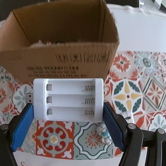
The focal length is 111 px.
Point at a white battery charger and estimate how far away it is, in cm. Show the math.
Pixel: (67, 99)
Edges: (64, 78), (64, 121)
Span in pixels = 121 − 78 = 43 px
Real span ≈ 4.6 cm
Distance = focal length × real span ÷ span in pixels = 111 × 4.6 ÷ 43 = 11.9 cm
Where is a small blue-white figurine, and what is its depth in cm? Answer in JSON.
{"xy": [103, 132], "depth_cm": 19.8}
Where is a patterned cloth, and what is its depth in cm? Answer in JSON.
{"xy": [146, 91], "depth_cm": 24.0}
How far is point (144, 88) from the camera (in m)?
0.24
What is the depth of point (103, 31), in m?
0.24
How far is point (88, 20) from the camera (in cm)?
25.8
